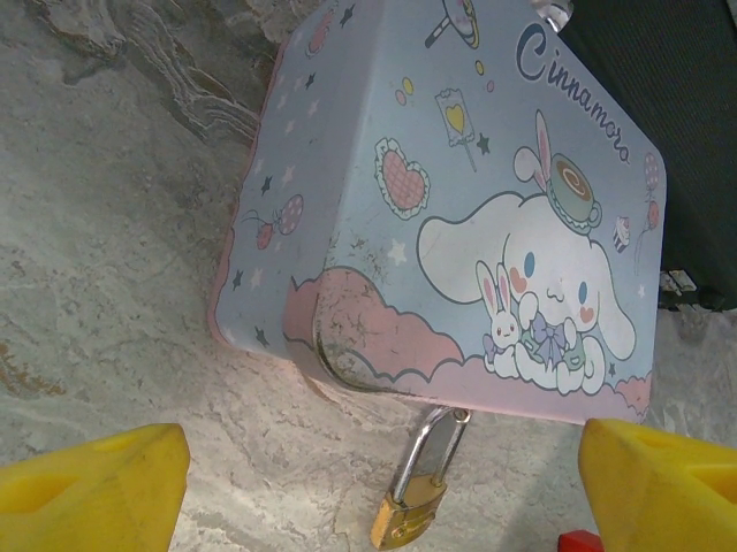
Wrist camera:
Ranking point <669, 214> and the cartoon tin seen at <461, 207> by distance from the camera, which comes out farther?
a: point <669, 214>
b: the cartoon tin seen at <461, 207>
a
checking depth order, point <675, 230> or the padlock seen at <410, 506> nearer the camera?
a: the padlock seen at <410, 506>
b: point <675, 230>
a
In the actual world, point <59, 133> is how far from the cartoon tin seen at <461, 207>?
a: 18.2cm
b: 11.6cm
b
